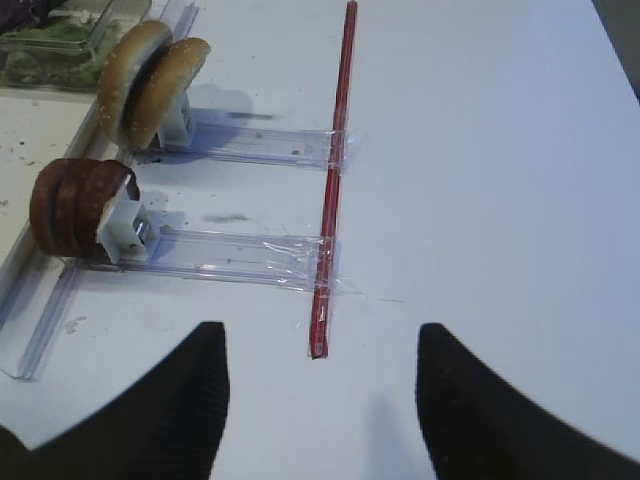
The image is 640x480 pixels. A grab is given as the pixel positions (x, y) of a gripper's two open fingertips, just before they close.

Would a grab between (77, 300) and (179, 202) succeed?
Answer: No

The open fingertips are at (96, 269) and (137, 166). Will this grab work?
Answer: Yes

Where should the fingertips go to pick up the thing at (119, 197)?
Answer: [[19, 251], [160, 187]]

